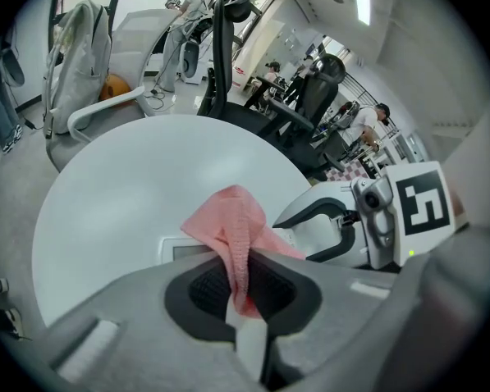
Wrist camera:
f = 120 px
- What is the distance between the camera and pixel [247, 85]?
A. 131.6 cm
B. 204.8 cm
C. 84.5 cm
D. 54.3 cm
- B
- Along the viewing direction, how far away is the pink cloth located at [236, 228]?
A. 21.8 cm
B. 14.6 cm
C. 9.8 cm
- C
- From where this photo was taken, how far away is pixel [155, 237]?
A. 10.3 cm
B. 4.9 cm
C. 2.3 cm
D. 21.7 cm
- A
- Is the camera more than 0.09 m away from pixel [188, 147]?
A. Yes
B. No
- A
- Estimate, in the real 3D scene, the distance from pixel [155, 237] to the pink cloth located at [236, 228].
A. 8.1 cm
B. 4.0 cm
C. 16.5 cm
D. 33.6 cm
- A
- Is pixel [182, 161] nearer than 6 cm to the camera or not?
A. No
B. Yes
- A
